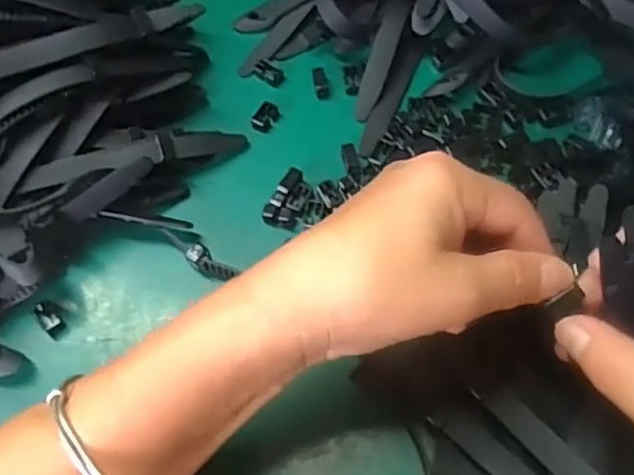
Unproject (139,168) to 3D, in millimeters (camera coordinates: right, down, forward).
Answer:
(-87, -34, 313)

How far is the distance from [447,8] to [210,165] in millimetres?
162

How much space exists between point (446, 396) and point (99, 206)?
18.8 centimetres

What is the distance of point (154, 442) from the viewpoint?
0.705 ft

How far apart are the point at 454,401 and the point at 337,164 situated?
5.50 inches

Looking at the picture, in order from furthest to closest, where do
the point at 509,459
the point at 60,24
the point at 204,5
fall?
1. the point at 204,5
2. the point at 60,24
3. the point at 509,459

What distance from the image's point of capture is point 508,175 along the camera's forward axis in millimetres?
341

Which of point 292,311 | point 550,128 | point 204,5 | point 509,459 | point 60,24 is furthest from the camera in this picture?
point 204,5

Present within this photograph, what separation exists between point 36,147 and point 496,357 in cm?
24.4

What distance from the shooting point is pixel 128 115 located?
0.344 metres

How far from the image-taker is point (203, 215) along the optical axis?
0.343 m

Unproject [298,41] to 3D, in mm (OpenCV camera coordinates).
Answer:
(-11, -120, 390)

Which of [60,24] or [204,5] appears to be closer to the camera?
[60,24]

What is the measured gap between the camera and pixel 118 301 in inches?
12.83

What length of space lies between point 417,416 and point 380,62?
0.643 ft

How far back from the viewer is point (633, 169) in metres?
0.336

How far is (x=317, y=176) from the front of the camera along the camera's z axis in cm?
34.9

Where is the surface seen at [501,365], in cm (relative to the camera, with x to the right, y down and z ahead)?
(8.2, 5.7, 28.5)

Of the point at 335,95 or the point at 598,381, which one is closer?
the point at 598,381

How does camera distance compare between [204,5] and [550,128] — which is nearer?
[550,128]

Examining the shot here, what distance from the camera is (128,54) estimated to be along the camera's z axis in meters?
0.351

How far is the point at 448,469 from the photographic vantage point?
276 mm

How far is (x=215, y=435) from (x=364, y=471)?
0.081 meters
